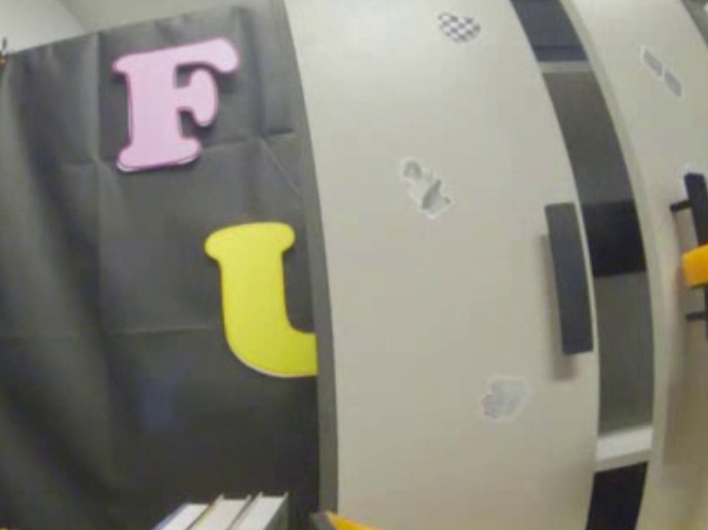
The point at (x=569, y=487) is at a depth of 48.8 centimeters.
Between the point at (x=258, y=242) and the point at (x=583, y=410), the one that lies farther from the camera is the point at (x=258, y=242).
The camera's distance to the point at (x=96, y=117) comes out to 111.0 centimeters.
For the point at (x=30, y=226) versus the point at (x=180, y=520), the deeper object is the point at (x=30, y=226).
The real-world distance between the point at (x=258, y=242) and the point at (x=96, y=117) is approximately 51.0 centimeters.
